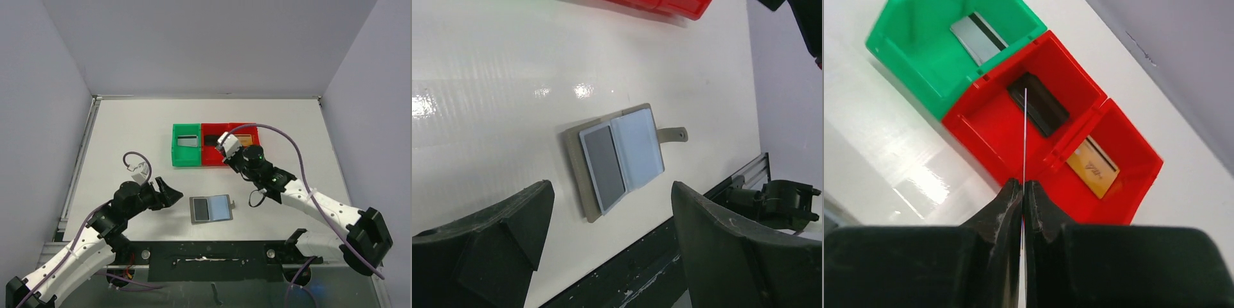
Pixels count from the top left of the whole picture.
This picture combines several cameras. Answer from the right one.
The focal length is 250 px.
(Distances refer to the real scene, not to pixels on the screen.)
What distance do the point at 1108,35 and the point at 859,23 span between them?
16.75 inches

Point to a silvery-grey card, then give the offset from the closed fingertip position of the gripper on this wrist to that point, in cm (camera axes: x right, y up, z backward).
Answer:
[978,39], offset (-6.9, 18.4, -21.7)

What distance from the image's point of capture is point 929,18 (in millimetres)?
314

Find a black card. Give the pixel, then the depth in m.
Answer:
(1038, 105), 0.379 m

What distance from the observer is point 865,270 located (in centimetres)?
3.0

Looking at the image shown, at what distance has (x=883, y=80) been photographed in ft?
1.011

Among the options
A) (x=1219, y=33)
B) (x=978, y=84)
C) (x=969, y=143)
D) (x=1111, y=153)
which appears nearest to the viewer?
(x=978, y=84)

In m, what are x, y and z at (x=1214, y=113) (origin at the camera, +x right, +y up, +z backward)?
(0.385, 0.080, -0.512)

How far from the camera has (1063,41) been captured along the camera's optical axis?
0.448 m

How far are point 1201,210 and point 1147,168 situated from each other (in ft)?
0.706

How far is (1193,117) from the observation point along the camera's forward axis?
53.3 centimetres

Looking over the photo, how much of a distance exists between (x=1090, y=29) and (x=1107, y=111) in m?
0.242

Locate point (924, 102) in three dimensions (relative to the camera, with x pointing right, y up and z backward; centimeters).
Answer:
(-12.3, 6.0, -29.9)

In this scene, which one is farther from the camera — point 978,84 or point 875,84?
point 875,84

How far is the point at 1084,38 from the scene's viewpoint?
0.470 meters

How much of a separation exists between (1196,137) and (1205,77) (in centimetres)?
12.0

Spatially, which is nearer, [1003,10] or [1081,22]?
[1003,10]

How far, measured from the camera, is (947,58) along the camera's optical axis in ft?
1.132

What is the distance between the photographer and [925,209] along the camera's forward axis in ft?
0.949

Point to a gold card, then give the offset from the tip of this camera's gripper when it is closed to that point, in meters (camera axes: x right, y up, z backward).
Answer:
(1093, 167), offset (0.103, -0.004, -0.232)
